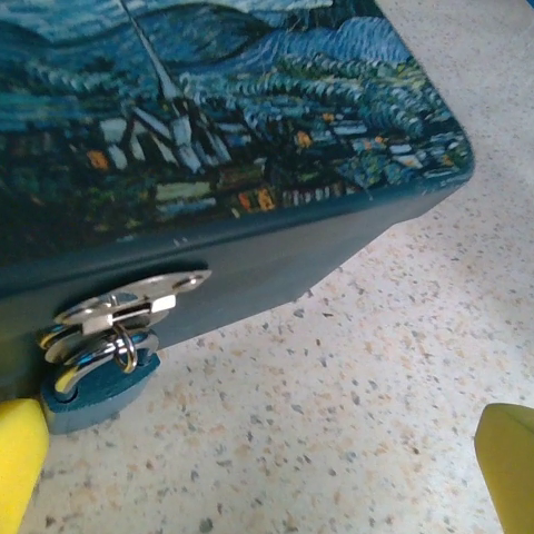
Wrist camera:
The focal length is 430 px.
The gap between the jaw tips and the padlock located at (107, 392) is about 3.4 centimetres.
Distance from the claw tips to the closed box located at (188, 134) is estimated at 6.2 centimetres.
